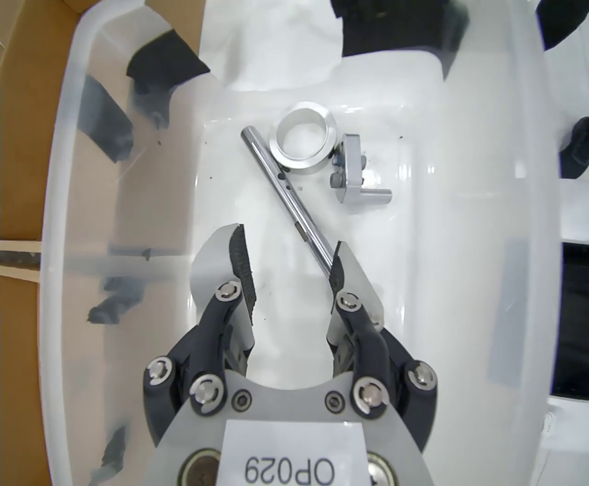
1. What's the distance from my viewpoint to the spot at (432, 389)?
The spot at (432, 389) sits about 6.5 cm away.
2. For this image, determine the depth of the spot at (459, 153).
I'd say 14.1 cm.
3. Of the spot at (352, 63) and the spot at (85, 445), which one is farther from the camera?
I think the spot at (352, 63).
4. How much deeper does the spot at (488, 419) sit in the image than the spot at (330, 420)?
Around 7.7 cm deeper.
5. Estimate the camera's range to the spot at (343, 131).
Somewhere near 15.9 cm.
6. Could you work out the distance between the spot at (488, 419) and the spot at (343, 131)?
I get 22.2 cm.
